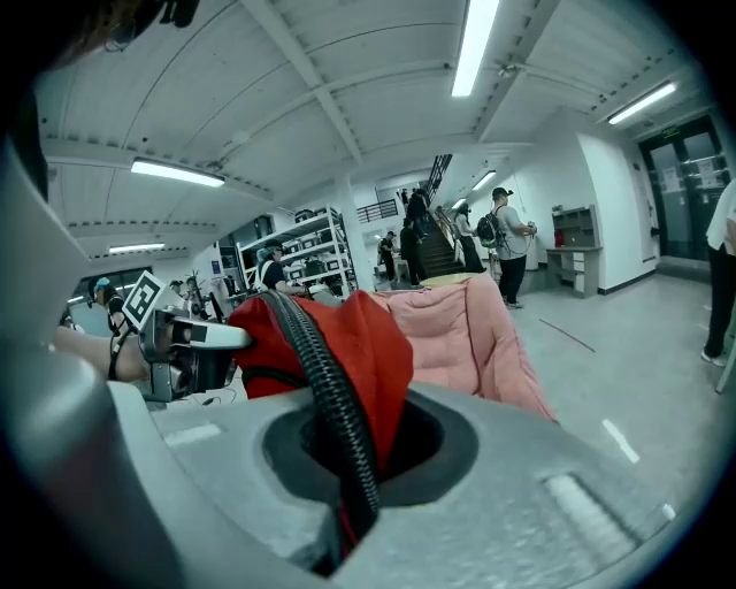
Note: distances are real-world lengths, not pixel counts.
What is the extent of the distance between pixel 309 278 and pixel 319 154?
6.766ft

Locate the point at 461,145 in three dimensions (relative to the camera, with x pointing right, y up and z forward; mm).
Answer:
(1521, 2496, 2246)

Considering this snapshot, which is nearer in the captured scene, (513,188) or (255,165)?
(255,165)

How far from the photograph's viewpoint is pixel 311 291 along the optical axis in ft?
8.177

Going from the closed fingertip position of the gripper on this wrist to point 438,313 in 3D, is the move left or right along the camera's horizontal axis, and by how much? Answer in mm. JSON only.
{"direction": "right", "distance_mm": 310}

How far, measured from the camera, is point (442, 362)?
0.712 metres

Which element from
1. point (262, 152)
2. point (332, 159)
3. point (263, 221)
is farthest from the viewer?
point (263, 221)

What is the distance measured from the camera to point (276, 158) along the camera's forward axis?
2073mm

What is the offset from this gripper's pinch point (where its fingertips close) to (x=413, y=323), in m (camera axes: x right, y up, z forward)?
(0.199, -0.096, 0.688)

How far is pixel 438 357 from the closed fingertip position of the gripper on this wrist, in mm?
730

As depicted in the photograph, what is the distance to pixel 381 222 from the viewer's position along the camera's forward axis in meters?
4.947

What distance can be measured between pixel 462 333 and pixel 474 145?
3371 millimetres

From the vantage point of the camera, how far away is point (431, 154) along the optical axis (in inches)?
94.27

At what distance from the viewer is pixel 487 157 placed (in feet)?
9.626

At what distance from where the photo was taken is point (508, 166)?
287.1 centimetres

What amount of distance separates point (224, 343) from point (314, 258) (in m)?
3.250

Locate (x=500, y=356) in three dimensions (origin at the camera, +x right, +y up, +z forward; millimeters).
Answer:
(455, -227, 514)

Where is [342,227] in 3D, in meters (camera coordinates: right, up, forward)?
(-0.537, 1.151, 2.958)

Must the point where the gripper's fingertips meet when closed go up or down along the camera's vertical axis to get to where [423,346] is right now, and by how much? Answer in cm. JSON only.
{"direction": "down", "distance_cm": 20.2}

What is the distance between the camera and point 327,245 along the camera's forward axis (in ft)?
8.194

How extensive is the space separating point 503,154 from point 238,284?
8.951 m

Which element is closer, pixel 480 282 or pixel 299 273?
pixel 480 282

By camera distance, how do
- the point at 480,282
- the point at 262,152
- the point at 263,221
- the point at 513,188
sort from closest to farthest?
the point at 480,282
the point at 262,152
the point at 513,188
the point at 263,221

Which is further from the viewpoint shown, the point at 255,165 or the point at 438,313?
the point at 255,165

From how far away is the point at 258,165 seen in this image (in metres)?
2.061

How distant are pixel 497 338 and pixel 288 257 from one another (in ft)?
9.755

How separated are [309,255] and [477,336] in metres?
3.015
